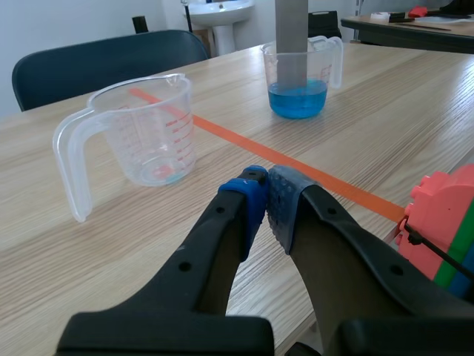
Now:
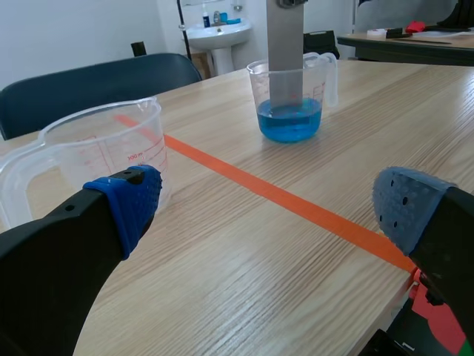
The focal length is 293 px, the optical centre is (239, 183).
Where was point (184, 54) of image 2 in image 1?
[188, 31]
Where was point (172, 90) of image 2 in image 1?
[181, 67]
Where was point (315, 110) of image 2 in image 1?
[321, 90]
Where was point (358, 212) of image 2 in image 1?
[357, 177]
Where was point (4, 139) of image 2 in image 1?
[22, 110]
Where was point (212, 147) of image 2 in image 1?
[226, 122]
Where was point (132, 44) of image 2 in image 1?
[134, 18]
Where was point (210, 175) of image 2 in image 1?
[227, 145]
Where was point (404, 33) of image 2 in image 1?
[407, 17]
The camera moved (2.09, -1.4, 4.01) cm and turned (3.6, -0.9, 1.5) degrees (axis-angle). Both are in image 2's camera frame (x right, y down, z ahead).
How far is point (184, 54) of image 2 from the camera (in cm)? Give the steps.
In image 1: (188, 31)
Lens distortion: small
Corrected for the turn = (188, 31) rotated by (-3.6, 0.9, -1.5) degrees = (191, 55)
Disparity in x = 191 - 184 = 7 px, too small to triangulate
Estimated depth ≈ 251.3 cm
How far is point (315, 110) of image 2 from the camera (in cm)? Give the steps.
In image 1: (321, 90)
Lens distortion: small
Corrected for the turn = (321, 90) rotated by (-3.6, 0.9, -1.5) degrees = (322, 107)
Disparity in x = 322 - 315 = 7 px, too small to triangulate
Estimated depth ≈ 33.5 cm
